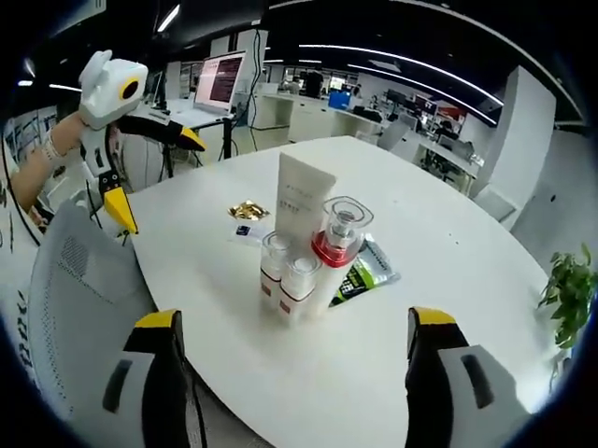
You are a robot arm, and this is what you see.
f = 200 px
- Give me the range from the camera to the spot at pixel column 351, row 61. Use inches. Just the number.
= 148.5
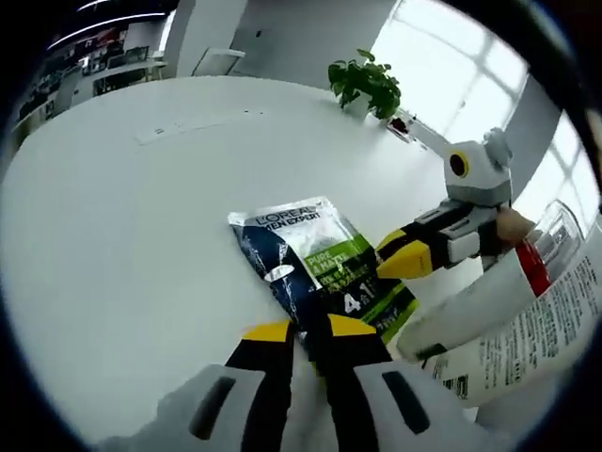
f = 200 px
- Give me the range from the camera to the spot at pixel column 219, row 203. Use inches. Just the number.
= 6.7
